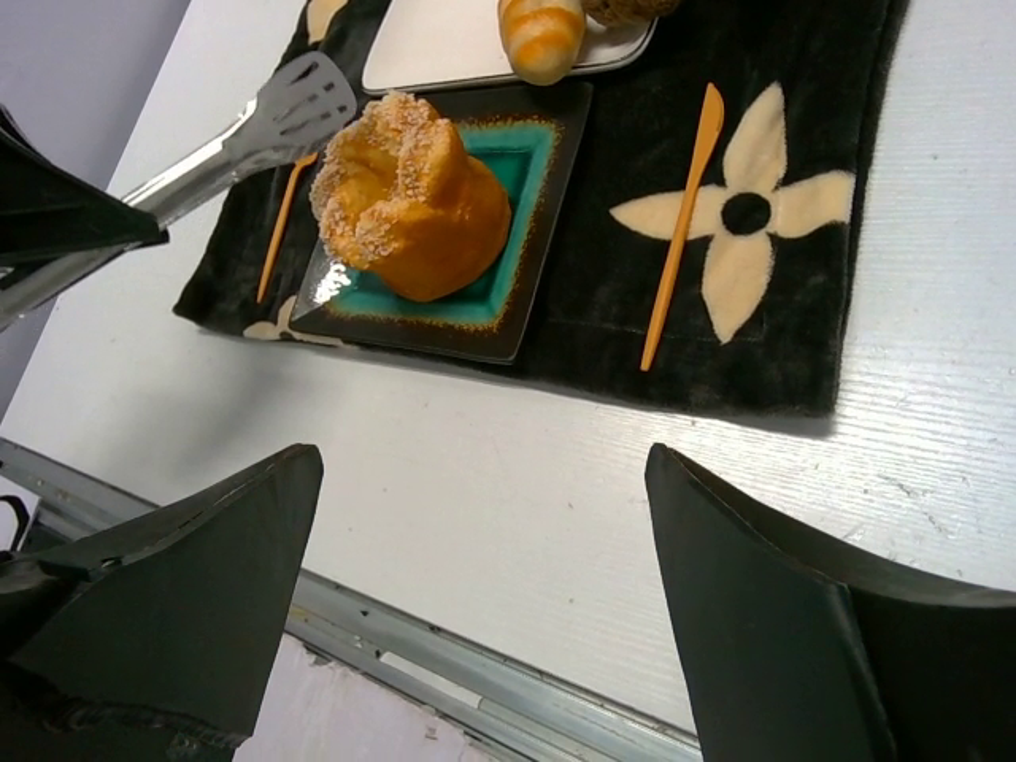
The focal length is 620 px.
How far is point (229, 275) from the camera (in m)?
0.56
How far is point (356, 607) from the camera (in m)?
0.42
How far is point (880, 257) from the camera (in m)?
0.33
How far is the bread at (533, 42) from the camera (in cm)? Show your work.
Real span ≈ 5.3 cm
Edge pixels: (502, 42), (581, 42)
Span in pixels = 581 - 502 = 79 px
Depth = focal length * real span / span in pixels = 620 * 5.3 / 79 = 41.6 cm
